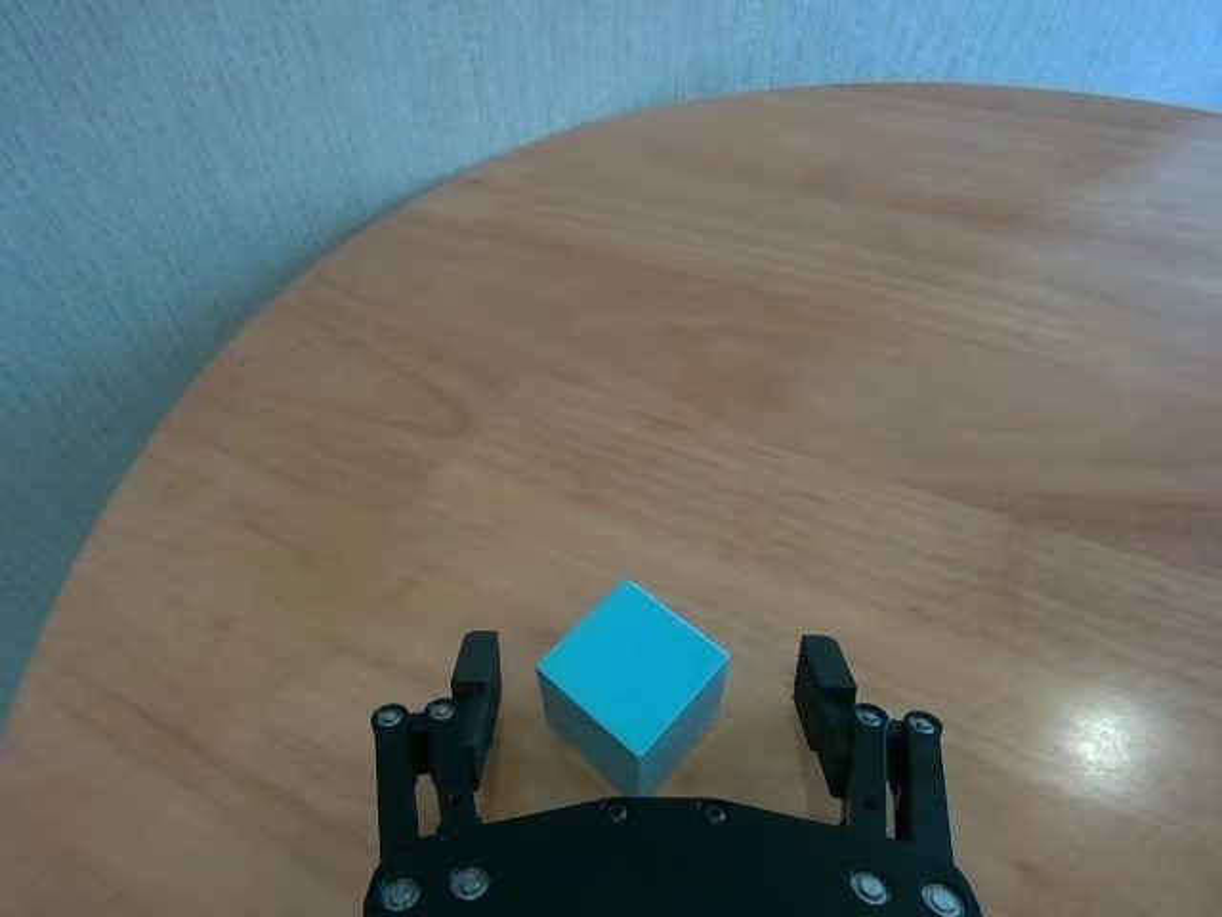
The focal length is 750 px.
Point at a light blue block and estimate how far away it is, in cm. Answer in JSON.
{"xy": [632, 684], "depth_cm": 15.6}
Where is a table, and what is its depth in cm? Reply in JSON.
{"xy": [764, 342], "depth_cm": 27.3}
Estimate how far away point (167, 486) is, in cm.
23.7
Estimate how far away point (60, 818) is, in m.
0.171
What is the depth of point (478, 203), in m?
0.344
